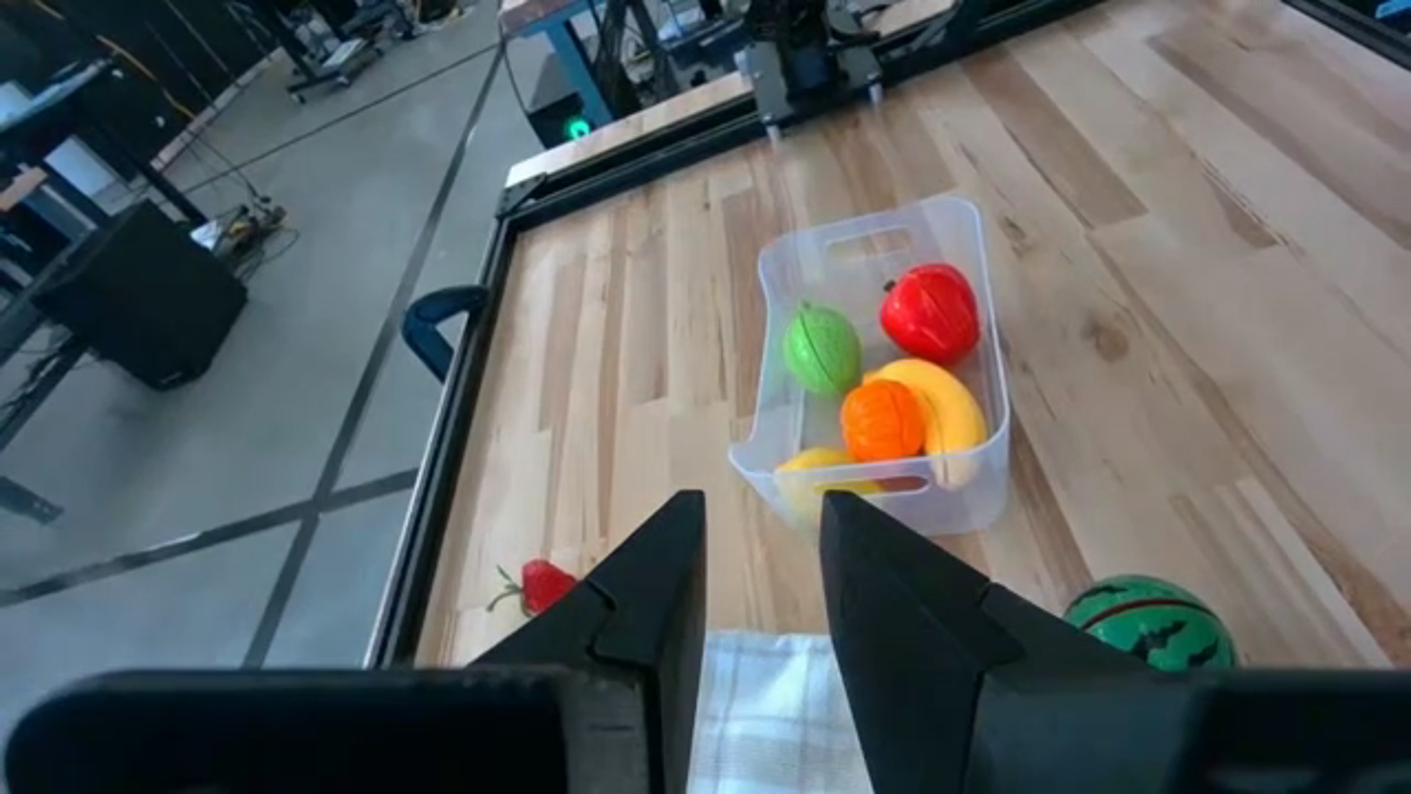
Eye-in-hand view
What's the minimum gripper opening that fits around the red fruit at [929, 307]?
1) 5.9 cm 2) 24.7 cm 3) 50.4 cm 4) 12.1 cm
1) 5.9 cm
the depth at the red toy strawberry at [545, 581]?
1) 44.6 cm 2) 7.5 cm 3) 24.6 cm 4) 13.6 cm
1) 44.6 cm
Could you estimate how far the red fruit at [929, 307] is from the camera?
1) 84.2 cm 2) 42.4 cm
2) 42.4 cm
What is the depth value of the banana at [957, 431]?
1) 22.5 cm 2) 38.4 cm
2) 38.4 cm
